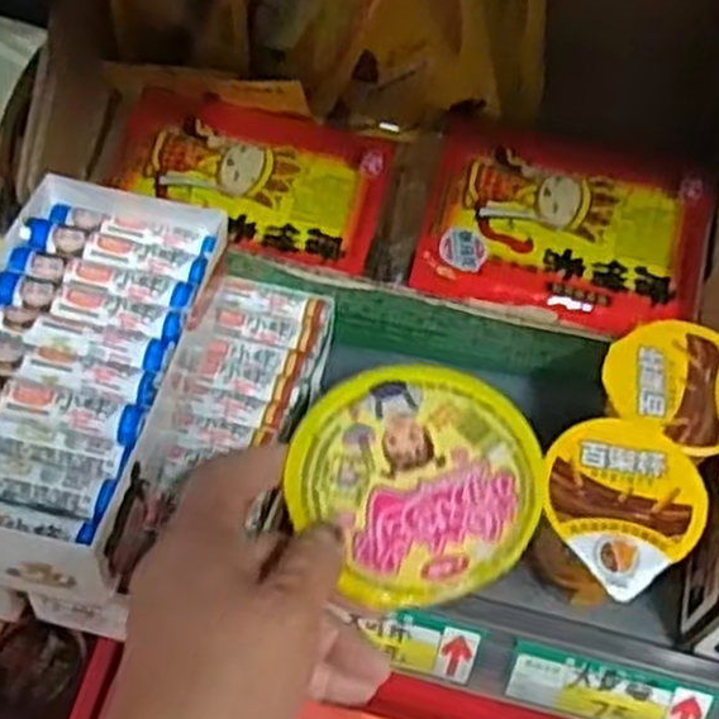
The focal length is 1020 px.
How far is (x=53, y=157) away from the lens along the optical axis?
0.49 m

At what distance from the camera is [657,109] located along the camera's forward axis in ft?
1.90

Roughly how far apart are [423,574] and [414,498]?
1.19 inches

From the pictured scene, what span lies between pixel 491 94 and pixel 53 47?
228 millimetres

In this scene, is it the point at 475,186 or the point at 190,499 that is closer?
the point at 190,499

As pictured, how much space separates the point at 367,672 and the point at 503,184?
285mm

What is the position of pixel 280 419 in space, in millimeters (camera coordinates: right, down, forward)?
(-33, 26, 426)

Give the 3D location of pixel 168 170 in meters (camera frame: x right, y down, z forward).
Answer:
(-0.100, -0.099, 0.539)

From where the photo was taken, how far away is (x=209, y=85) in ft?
1.80

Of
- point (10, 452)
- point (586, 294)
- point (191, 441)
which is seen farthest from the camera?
point (586, 294)

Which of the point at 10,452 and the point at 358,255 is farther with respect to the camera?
the point at 358,255

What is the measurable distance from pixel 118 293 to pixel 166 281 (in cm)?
2.0

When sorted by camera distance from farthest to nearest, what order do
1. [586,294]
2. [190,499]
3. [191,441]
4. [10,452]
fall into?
[586,294] → [191,441] → [10,452] → [190,499]

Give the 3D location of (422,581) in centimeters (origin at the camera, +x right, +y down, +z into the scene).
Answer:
(2.2, 7.8, 35.2)

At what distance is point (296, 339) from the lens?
1.500ft

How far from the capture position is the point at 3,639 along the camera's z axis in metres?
0.52

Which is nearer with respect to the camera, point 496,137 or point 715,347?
point 715,347

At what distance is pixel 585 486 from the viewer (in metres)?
0.39

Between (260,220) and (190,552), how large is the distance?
24.8cm

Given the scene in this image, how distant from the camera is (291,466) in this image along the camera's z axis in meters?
0.38

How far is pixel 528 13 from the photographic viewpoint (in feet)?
1.82

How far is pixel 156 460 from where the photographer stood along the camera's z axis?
38.1cm

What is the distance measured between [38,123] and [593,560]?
315 mm
